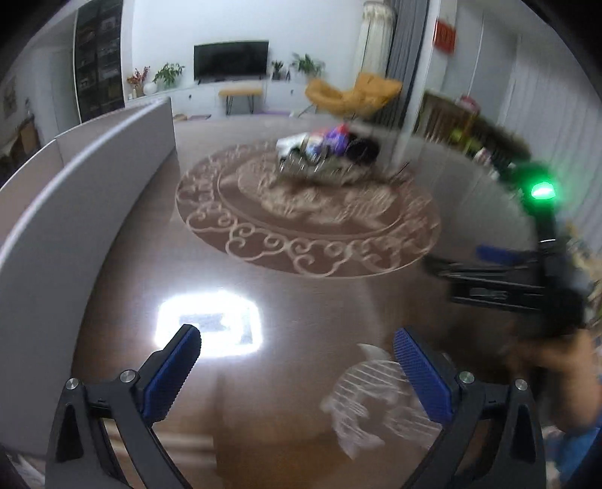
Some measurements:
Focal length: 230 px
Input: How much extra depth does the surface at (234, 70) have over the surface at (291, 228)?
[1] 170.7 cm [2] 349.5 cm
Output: [1]
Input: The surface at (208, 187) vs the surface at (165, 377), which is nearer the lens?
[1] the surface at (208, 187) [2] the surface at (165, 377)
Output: [2]
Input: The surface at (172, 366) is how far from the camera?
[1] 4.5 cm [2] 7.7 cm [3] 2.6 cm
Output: [2]
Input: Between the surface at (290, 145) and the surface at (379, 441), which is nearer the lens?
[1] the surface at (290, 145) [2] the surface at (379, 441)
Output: [2]
